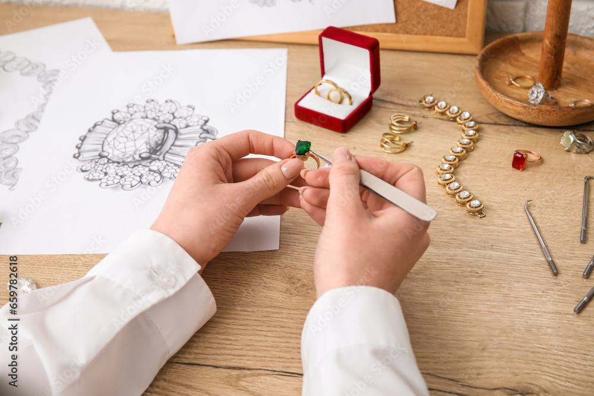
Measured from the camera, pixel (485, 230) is 59.3 centimetres away.
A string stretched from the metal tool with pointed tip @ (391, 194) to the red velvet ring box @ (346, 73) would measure 24.4 centimetres.
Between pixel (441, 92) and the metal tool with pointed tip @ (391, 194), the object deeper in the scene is pixel (441, 92).
